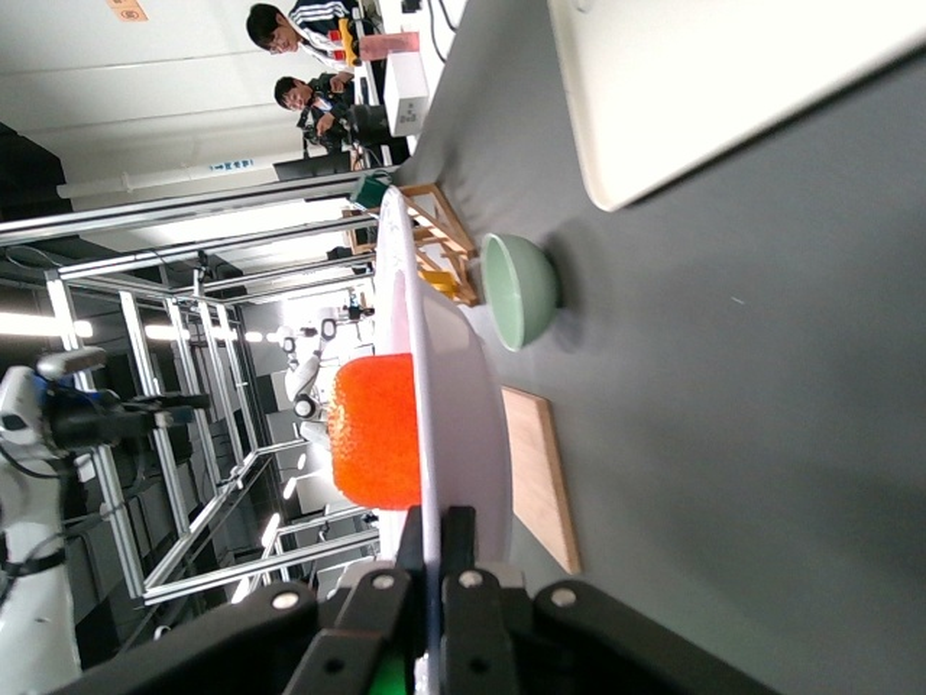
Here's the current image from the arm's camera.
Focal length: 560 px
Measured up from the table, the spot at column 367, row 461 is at 22.7 centimetres.
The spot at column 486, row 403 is 18.8 centimetres above the table.
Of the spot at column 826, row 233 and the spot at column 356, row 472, the spot at column 826, row 233 is lower.
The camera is 22.1 centimetres above the table.
